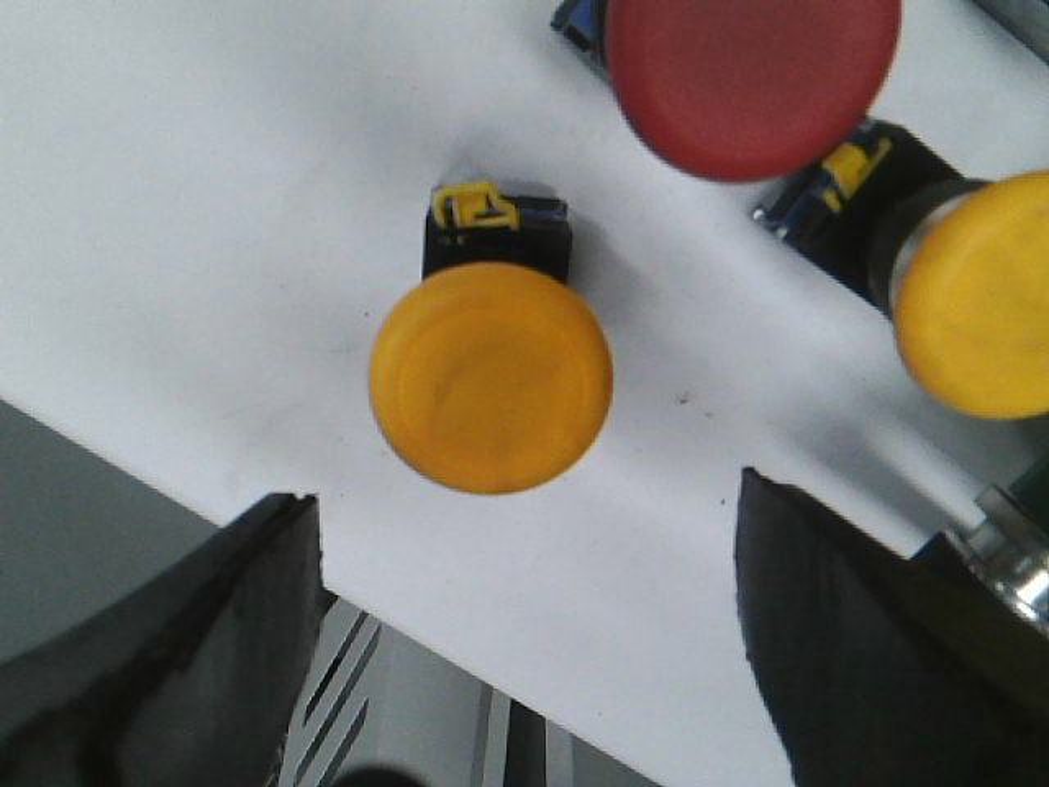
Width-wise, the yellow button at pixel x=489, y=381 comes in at 0.04 meters.
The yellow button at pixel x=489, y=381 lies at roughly 0.12 meters from the camera.
